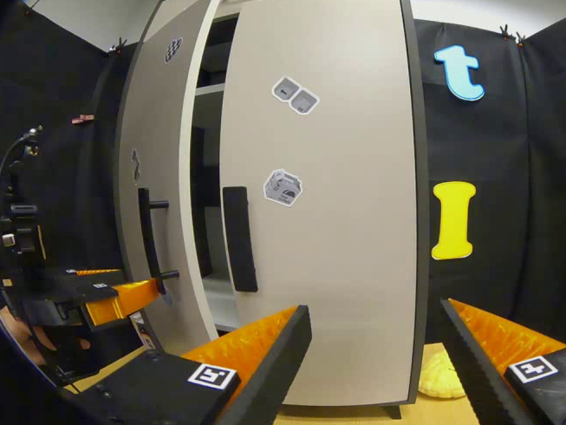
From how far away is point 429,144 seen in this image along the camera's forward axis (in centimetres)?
83.6

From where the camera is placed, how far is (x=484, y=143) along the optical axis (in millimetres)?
791

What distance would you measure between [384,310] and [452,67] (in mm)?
1020

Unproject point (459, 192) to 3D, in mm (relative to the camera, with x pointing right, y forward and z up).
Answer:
(619, 834, 72)

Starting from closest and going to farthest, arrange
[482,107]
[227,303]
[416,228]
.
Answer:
[416,228] < [227,303] < [482,107]

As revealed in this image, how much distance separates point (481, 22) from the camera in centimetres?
76.4

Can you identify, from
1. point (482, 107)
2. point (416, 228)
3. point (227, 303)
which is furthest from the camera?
point (482, 107)

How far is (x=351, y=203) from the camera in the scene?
33.6 cm

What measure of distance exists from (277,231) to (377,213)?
0.430 feet

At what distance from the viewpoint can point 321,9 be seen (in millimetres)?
320

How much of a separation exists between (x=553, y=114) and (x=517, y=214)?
18.78 inches

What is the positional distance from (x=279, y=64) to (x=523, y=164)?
1.02 m

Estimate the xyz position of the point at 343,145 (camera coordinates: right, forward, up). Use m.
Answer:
(0.074, 0.330, 0.095)

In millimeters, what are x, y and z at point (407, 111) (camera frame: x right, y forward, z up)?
(153, 304, 146)

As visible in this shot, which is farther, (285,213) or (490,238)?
(490,238)

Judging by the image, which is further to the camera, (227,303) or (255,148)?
(227,303)

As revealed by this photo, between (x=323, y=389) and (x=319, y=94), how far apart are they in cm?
53.2

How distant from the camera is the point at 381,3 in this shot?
0.961 ft

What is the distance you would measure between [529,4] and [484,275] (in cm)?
188.5

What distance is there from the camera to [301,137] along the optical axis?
34.3cm

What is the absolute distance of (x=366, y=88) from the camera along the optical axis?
31.4 centimetres

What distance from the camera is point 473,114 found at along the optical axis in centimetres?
78.7

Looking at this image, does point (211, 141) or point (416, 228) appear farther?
point (211, 141)
